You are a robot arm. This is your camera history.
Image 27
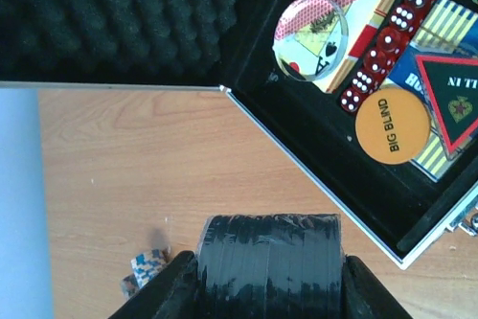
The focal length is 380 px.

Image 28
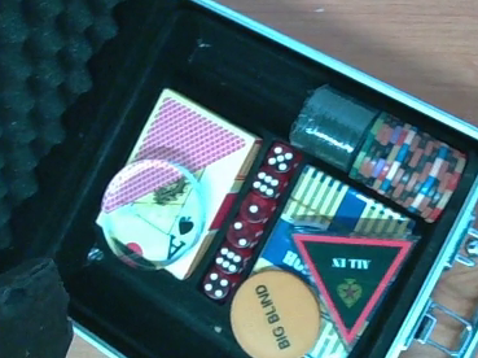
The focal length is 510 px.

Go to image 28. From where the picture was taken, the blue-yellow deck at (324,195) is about 10.8 in away.
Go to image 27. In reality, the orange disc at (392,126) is 1.9 in wide.
